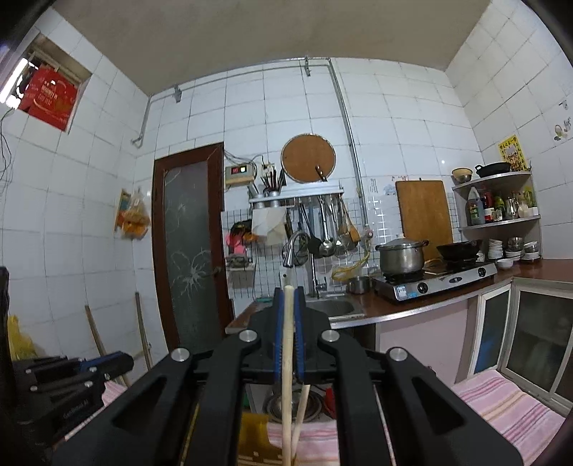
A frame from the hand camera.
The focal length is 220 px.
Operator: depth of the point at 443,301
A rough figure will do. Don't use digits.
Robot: Seventy-six centimetres.
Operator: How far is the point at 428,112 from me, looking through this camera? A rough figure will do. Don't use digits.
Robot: One hundred forty-one centimetres.
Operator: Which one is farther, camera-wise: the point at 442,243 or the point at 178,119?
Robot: The point at 178,119.
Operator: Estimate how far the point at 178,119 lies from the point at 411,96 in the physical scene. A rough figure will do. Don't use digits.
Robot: Two hundred five centimetres.
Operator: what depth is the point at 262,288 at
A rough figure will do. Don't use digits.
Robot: One hundred forty centimetres.
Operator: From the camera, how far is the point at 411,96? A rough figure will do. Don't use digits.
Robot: One hundred forty-three centimetres.
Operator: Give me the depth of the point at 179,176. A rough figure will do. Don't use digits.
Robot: One hundred fifty-four centimetres.
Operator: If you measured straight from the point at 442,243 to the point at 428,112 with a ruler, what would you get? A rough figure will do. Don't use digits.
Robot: One hundred fourteen centimetres.
